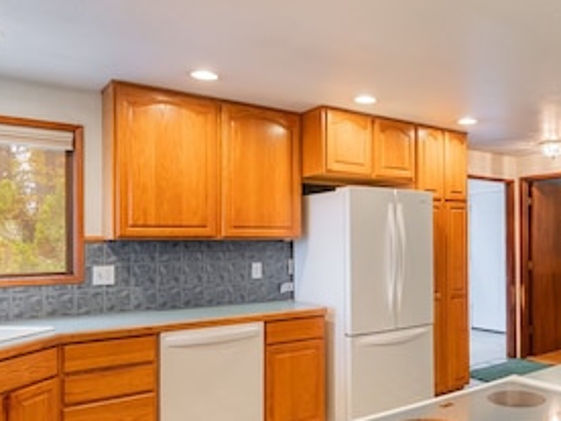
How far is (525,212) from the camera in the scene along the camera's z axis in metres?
4.88

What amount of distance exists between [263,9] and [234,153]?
53.0 inches

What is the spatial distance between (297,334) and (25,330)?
4.33 feet

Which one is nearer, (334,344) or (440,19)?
(440,19)

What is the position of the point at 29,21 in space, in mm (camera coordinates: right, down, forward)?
(-911, -726, 2344)

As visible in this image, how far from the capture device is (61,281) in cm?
317

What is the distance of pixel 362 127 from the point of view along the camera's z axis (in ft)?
11.1

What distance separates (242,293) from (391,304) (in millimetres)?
1004

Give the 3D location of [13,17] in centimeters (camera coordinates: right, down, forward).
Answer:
(-96, -73, 232)

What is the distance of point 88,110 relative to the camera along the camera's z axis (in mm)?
3303

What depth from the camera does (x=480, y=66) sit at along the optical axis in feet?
7.79

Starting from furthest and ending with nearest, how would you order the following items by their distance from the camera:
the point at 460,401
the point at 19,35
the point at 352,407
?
the point at 352,407, the point at 19,35, the point at 460,401

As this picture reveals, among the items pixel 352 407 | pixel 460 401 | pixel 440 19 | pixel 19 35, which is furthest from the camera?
pixel 352 407

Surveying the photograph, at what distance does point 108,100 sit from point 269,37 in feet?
4.11

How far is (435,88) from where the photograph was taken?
2.77 m

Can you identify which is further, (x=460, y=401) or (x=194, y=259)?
(x=194, y=259)

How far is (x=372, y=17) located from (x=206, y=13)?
628mm

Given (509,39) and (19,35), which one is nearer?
(509,39)

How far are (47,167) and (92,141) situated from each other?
272mm

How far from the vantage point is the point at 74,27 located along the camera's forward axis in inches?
92.9

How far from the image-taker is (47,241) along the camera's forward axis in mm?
3253

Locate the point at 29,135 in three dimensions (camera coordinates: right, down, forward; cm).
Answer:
(-125, -39, 318)

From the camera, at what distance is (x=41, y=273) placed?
10.5 feet
